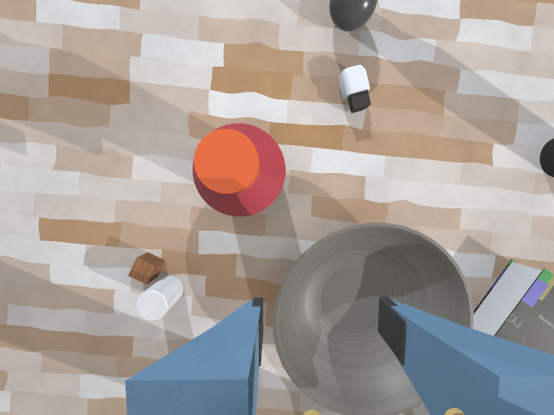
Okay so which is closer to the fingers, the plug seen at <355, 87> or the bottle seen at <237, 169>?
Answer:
The bottle
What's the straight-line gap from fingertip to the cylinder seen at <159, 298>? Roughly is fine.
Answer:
6 inches
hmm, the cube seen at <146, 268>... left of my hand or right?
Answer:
Left
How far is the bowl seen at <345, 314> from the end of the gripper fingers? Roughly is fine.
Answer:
6 inches
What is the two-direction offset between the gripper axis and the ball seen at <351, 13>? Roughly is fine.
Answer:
2 inches to the right / 9 inches up
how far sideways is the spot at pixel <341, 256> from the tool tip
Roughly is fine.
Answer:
2 inches to the right
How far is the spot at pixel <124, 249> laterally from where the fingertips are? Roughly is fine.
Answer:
7 inches to the left
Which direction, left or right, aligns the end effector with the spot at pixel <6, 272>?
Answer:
Left
